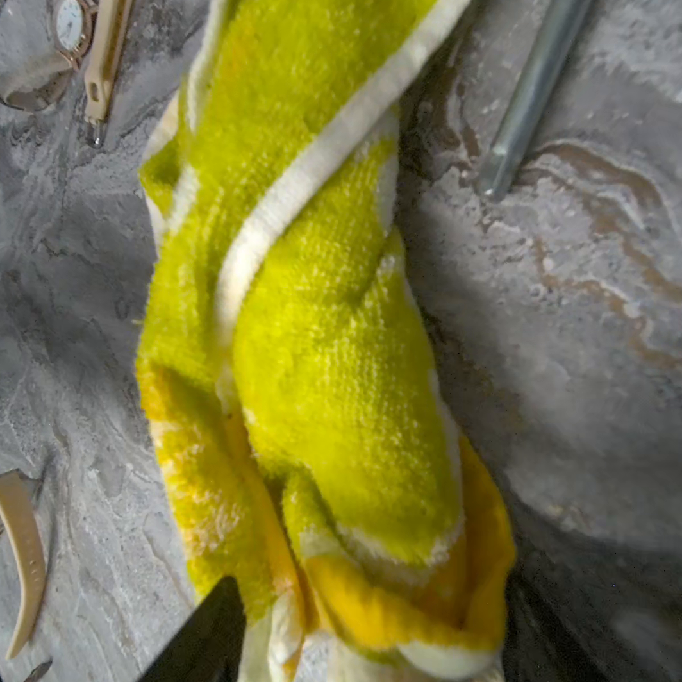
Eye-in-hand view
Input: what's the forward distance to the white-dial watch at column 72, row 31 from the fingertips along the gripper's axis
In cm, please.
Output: 24.7cm
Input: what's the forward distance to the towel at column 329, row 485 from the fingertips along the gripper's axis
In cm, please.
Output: 0.8cm
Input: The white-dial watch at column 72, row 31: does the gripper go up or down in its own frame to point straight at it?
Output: up
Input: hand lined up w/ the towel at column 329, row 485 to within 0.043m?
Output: yes
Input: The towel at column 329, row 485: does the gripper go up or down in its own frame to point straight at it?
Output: up
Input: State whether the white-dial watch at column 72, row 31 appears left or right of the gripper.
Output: left
